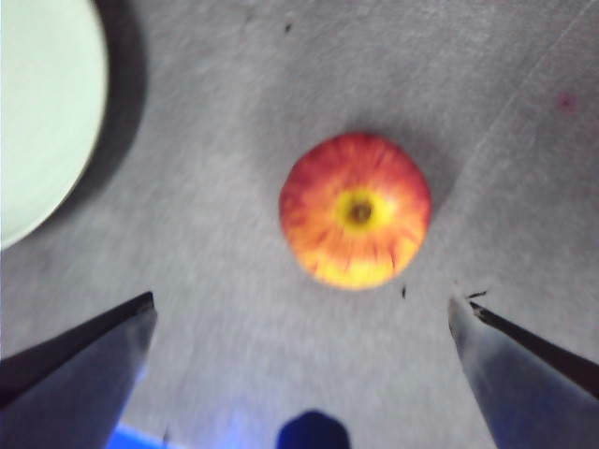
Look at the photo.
**closest to cam between point <324, 185> and point <428, 430>?**
Point <324, 185>.

**Distance of point <111, 381> relative to point <522, 325>?**
Approximately 20.9 cm.

**What distance is point <522, 325> from the camera at?**
Approximately 22.8 cm.

**Point <111, 381> or point <133, 37>, farther from camera?**
Point <133, 37>.

**What's the camera's distance to point <299, 119>?**
Approximately 24.7 cm.

**What distance is point <396, 143> from the camera at?**
Approximately 23.9 cm.

